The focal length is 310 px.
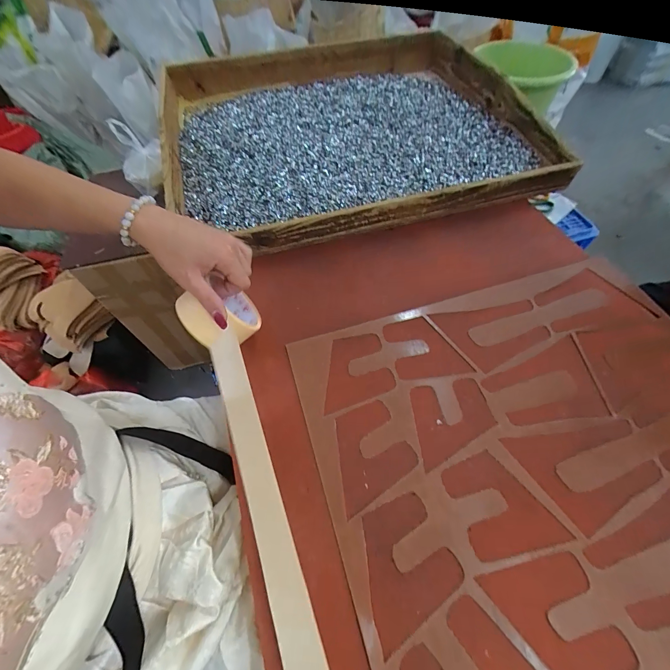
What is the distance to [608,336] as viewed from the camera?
421 mm

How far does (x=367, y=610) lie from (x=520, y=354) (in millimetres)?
336

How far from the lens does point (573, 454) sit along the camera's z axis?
345 millimetres

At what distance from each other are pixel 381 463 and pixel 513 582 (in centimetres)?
15.4

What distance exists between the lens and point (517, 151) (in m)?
0.620

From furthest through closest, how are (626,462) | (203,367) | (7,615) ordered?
(203,367) → (626,462) → (7,615)

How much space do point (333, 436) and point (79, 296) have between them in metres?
1.083

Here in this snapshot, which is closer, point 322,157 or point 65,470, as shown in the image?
point 65,470

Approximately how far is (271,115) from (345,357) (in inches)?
24.44

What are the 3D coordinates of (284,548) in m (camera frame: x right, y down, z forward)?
(-0.045, 0.187, 0.274)

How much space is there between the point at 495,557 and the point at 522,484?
0.079 metres

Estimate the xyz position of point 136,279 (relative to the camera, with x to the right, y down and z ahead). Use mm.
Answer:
(-510, -143, 804)

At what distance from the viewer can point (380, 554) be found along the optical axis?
1.001ft

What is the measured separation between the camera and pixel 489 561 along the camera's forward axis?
29.7 centimetres

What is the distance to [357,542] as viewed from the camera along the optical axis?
12.21 inches

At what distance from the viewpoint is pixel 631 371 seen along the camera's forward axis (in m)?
0.390

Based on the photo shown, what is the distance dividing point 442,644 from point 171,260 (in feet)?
1.434

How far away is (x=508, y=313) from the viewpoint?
44.8 cm

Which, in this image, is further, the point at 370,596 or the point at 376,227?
the point at 376,227

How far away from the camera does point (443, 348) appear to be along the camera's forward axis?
16.69 inches

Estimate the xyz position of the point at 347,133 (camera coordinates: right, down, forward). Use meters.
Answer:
(0.027, -0.429, 0.665)

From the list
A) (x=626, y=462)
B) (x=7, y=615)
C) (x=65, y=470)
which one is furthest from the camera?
(x=626, y=462)

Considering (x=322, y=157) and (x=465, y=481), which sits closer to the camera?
(x=465, y=481)
